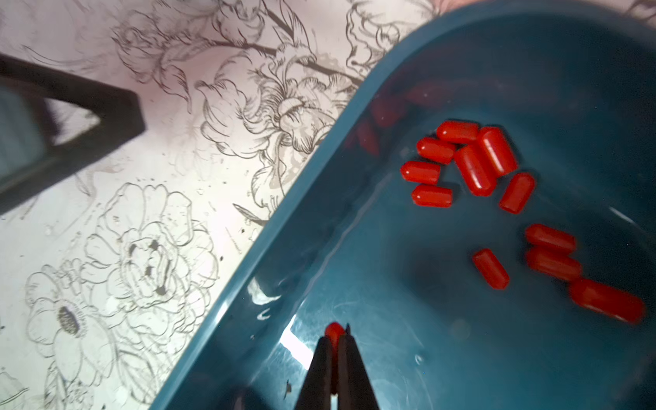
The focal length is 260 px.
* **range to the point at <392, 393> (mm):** 137
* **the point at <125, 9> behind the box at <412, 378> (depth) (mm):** 61
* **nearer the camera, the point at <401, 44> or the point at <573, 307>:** point at <401, 44>
